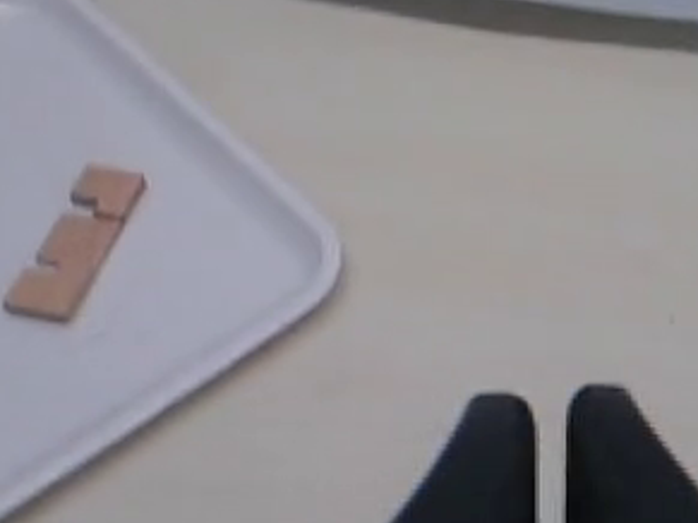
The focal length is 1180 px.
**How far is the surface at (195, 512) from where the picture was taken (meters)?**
0.423

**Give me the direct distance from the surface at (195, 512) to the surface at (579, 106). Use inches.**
9.9

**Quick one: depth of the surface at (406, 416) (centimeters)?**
44.0

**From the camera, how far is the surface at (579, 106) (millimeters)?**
539

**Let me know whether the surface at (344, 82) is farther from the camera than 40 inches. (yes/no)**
no

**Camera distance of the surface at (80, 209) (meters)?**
0.515

